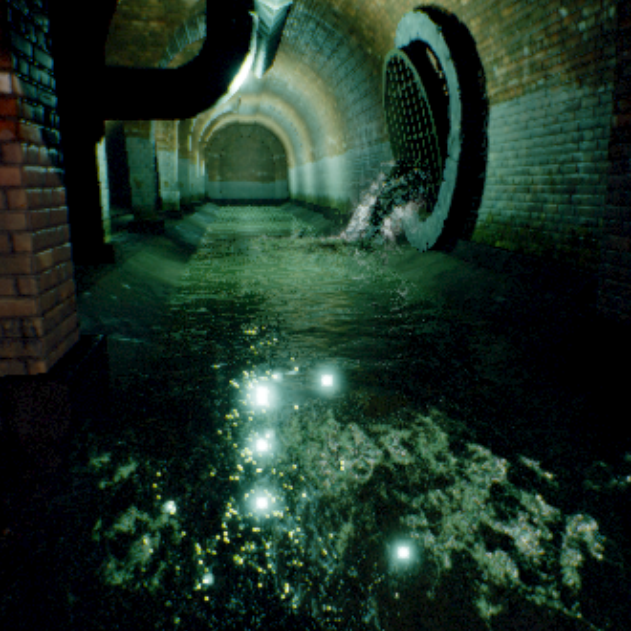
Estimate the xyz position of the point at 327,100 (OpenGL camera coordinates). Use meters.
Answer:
(0.44, 6.08, -17.48)

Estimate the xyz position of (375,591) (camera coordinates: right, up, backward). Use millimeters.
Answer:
(228, -1010, -2213)

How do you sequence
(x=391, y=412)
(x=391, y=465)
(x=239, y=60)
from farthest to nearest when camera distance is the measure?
(x=239, y=60), (x=391, y=412), (x=391, y=465)

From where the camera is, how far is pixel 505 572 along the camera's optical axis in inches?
89.3

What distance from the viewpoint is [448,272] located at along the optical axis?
302 inches

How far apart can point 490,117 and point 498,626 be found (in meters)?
6.30

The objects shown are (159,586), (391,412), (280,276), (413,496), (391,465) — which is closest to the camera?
(159,586)

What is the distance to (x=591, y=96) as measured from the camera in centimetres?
500

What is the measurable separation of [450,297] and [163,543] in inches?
195

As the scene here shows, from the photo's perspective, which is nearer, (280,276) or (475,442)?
(475,442)

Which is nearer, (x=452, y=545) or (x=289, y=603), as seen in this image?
(x=289, y=603)

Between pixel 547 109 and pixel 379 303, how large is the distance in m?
2.72

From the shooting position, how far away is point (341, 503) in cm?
280

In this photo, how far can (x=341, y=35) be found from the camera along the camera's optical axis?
482 inches

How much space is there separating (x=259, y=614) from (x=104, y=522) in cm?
72

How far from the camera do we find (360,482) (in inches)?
118

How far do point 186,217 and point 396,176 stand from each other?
990 cm

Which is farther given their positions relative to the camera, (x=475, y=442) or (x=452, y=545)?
(x=475, y=442)

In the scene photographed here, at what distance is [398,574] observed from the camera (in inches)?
89.7

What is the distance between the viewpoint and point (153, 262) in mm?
8877

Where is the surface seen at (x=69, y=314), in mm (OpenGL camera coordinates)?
(-1253, -1, -3363)

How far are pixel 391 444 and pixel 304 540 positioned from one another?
1.02 m

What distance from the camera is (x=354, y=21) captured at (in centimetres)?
1106
